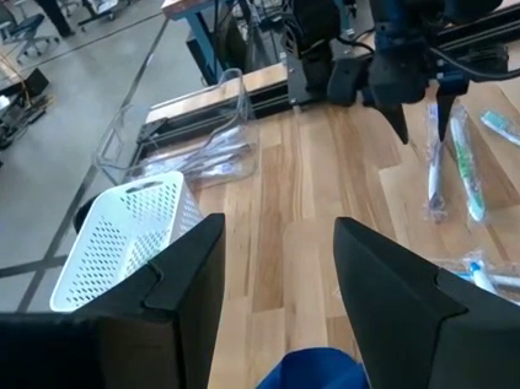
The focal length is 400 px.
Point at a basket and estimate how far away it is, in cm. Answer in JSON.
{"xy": [143, 212], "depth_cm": 59.4}
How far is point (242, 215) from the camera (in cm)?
56.0
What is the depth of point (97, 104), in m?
3.496
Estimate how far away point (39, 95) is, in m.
4.348
